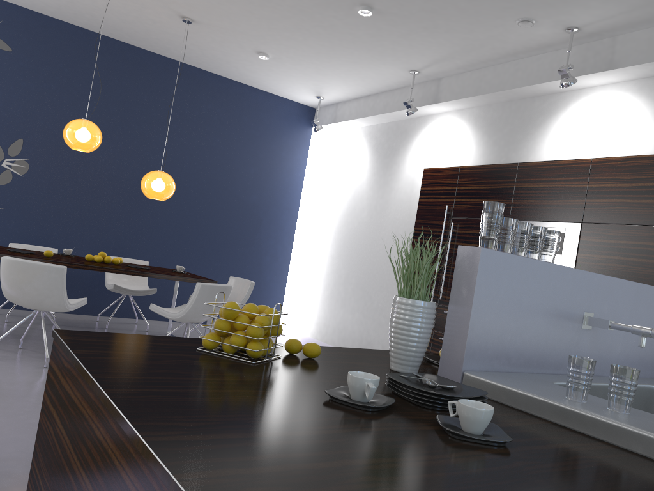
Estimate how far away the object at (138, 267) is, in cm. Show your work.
Endpoints: (125, 266), (150, 268)
Physical size ≈ 26.5 cm
Apparent size = √((150 − 125)² + (268 − 266)²) = 25 px
Focal length ≈ 570 px
Depth = focal length × physical size / apparent size = 570 × 26.5 / 25 = 604.2 cm
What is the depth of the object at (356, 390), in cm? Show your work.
Endpoints: (325, 390), (390, 405)
Physical size ≈ 16.0 cm
Apparent size = √((390 − 325)² + (405 − 390)²) = 67 px
Depth = focal length × physical size / apparent size = 570 × 16.0 / 67 = 136.1 cm
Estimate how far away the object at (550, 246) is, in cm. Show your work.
Endpoints: (554, 229), (545, 261)
Physical size ≈ 12.0 cm
Apparent size = √((554 − 545)² + (261 − 229)²) = 33 px
Depth = focal length × physical size / apparent size = 570 × 12.0 / 33 = 207.3 cm
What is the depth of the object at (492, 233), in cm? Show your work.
Endpoints: (493, 212), (487, 248)
Physical size ≈ 12.2 cm
Apparent size = √((493 − 487)² + (248 − 212)²) = 36 px
Depth = focal length × physical size / apparent size = 570 × 12.2 / 36 = 193.2 cm
